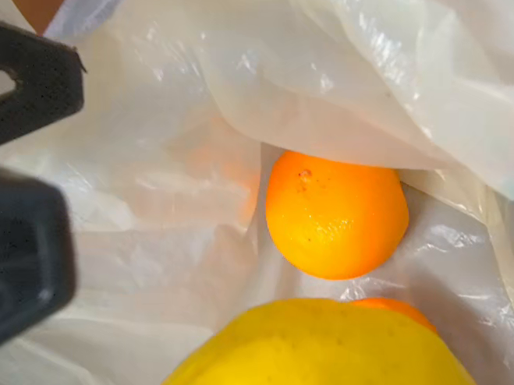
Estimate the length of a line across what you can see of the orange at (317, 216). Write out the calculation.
Actual size ≈ 6.9 cm
Edge pixels: (266, 208), (405, 232)
Apparent size = √((405 − 266)² + (232 − 208)²) = 141 px
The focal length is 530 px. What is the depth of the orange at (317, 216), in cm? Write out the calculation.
Depth = focal length × actual size / apparent size = 530 × 6.9 / 141 = 25.9 cm
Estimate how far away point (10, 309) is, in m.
0.060
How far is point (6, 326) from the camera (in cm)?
6.1
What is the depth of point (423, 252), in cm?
27.1
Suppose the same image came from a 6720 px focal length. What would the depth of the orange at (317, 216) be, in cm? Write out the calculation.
Depth = focal length × actual size / apparent size = 6720 × 6.9 / 141 = 328.9 cm
